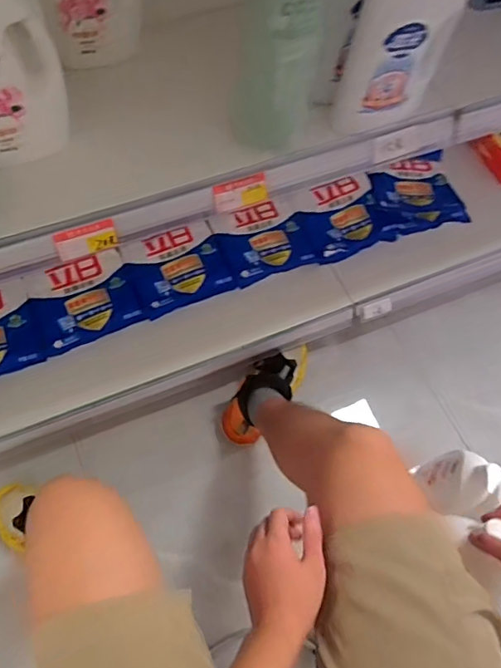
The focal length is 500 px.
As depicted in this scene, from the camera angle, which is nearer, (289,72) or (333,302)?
(289,72)

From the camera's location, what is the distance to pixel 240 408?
1026 mm

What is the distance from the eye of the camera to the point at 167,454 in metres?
1.04

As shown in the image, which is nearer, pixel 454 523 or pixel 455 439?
pixel 454 523

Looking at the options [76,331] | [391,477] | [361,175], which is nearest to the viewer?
[391,477]

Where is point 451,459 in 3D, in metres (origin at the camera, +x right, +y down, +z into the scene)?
(0.386, 0.240, 1.002)

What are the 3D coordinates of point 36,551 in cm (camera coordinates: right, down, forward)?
(-20.8, 21.0, 47.4)

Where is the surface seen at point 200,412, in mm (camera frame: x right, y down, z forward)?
(-111, 169, 1077)

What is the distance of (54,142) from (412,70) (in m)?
0.43

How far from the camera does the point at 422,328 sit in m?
1.37

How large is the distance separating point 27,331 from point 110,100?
0.50 m

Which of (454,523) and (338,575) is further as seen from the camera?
(454,523)

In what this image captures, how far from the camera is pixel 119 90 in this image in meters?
0.68

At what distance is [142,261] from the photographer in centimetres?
107.3

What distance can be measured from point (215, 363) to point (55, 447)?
37.6cm

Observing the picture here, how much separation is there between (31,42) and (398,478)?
0.62 meters

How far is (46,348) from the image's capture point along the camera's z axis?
973 millimetres

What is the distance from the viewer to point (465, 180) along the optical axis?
1.31 metres

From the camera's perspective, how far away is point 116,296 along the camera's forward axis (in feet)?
3.33

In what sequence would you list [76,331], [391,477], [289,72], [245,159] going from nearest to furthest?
1. [289,72]
2. [391,477]
3. [245,159]
4. [76,331]

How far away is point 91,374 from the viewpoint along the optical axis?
0.99 m

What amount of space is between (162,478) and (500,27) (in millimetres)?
1041

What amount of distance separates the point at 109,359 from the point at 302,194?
0.59 meters
